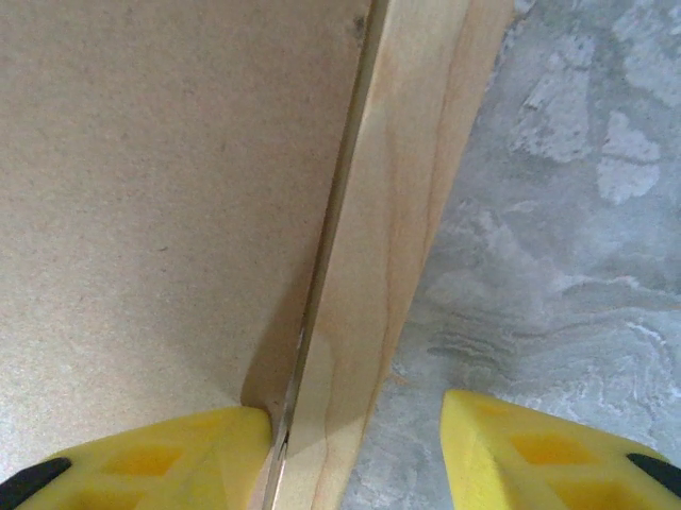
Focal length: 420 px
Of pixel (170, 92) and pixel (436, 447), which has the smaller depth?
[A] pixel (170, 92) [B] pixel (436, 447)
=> A
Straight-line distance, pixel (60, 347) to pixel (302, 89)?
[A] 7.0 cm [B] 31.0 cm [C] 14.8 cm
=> A
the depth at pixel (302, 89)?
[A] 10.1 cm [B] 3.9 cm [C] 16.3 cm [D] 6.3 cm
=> D
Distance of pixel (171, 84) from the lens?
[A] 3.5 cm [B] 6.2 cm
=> B
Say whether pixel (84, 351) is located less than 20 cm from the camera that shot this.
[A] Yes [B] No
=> A
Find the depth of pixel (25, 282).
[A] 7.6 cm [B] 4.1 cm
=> A
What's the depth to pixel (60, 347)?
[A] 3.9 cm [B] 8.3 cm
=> B
